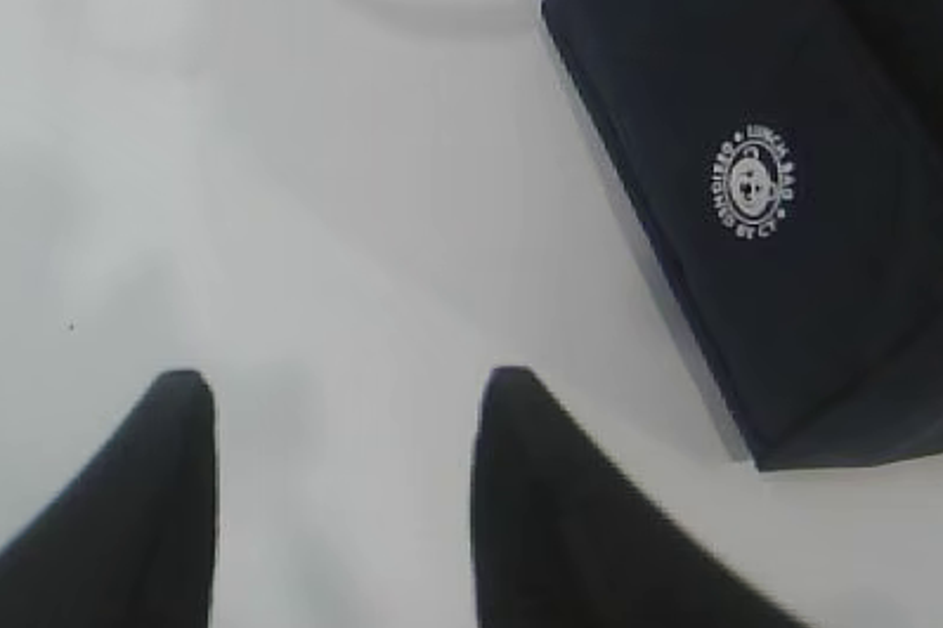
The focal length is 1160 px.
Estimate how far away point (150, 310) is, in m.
0.40
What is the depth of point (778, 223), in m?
0.33
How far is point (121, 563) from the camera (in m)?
0.08
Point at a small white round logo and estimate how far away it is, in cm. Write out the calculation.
Pixel: (752, 166)
Edge pixels: (753, 126), (753, 237)
Size in pixels = 237 - 126 = 111 px
Physical size: about 3.3 cm
Depth = focal length * physical size / size in pixels = 1160 * 3.3 / 111 = 34.5 cm
